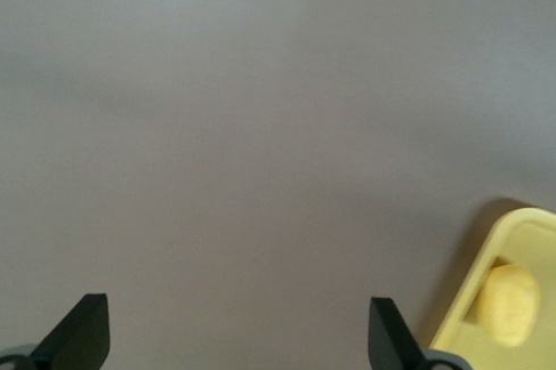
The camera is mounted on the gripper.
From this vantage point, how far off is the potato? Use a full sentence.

The distance from the camera to the potato comes out to 18.9 inches.

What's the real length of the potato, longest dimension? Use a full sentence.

The real-world length of the potato comes to approximately 3.3 inches.

